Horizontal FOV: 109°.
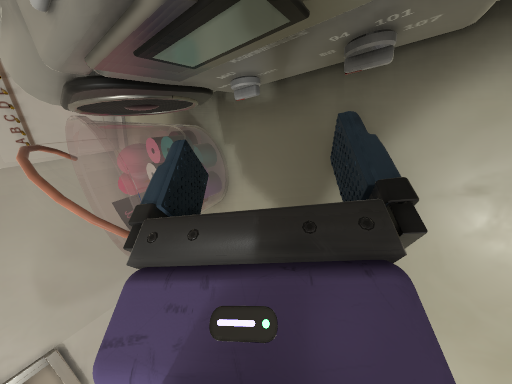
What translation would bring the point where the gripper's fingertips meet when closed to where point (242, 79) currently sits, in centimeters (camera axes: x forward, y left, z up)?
(0.6, 1.4, 5.3)

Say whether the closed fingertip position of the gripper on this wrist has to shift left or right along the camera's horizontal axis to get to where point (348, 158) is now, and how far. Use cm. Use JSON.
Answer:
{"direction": "right", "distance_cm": 4.3}

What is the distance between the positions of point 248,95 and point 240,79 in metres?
0.013

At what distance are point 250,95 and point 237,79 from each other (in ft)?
0.047

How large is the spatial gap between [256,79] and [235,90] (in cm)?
2.1

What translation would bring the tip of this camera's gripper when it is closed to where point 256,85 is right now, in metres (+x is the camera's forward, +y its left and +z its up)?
(0.011, 0.004, 0.051)

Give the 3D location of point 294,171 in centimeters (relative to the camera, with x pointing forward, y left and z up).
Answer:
(19.6, -4.1, 2.2)

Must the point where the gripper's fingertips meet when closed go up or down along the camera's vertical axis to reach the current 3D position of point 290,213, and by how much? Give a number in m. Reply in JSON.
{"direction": "down", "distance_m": 0.038}

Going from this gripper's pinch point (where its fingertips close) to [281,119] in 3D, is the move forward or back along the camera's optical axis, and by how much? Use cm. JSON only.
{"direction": "forward", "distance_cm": 5.7}

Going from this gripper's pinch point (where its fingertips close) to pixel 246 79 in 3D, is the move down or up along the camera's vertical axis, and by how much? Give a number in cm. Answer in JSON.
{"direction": "up", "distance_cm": 5.3}

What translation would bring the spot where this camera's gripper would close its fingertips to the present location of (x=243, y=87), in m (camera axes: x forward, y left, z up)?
(0.016, 0.014, 0.052)

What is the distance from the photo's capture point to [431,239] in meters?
0.146

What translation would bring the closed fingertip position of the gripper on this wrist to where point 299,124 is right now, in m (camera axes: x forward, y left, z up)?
(0.048, -0.038, 0.035)

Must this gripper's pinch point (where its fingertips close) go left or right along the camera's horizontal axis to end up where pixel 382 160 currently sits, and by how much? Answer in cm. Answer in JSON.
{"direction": "right", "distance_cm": 5.1}

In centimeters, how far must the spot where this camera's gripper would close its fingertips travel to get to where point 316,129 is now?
7.2

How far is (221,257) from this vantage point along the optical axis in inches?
2.46

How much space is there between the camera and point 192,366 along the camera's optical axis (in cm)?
4.7

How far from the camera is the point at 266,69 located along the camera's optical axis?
127mm

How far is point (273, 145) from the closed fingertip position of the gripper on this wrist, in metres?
0.076

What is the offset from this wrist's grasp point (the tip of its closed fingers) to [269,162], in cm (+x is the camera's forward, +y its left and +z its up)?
(8.2, -1.2, 0.4)
